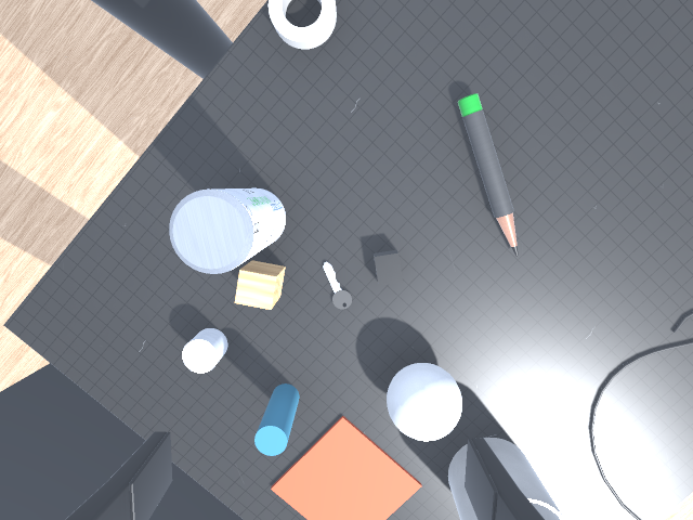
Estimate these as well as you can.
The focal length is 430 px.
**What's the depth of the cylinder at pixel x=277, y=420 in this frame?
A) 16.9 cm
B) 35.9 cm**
B

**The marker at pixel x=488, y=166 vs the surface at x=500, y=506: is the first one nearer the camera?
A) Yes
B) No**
B

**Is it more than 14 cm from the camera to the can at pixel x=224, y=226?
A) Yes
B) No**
A

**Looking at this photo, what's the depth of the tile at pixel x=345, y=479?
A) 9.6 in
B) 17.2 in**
B

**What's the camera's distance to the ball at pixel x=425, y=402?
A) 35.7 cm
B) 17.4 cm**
A

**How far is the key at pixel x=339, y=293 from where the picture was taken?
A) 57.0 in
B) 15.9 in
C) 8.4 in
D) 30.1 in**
B

